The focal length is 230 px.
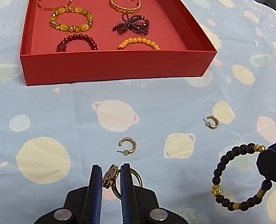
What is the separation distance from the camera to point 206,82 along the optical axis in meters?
0.310

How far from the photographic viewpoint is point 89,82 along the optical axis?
26.6 centimetres

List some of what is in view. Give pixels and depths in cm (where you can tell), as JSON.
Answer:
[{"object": "red tray", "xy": [110, 65], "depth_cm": 25.0}, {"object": "ornament", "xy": [110, 175]}]

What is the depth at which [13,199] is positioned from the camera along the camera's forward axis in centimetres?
17.3

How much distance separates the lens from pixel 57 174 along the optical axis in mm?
199

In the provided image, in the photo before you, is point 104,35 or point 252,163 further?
point 104,35

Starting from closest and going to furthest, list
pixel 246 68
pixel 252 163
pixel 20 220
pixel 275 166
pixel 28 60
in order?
pixel 275 166, pixel 20 220, pixel 28 60, pixel 252 163, pixel 246 68

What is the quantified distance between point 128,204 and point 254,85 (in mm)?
333

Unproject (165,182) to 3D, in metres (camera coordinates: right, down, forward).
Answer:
(0.028, 0.070, 0.220)

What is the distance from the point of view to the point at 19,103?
22.8cm

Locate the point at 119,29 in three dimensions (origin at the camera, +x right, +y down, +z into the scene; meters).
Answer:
(-0.026, -0.127, 0.331)

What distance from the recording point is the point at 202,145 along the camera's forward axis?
25.3 centimetres

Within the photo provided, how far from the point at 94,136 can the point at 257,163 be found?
0.159 meters

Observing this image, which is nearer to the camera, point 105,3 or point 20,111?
point 20,111

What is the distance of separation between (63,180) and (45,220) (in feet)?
0.439

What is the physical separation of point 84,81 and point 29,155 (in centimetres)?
11.1

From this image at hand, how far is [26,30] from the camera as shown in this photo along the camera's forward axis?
240 millimetres

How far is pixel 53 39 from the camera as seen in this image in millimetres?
295
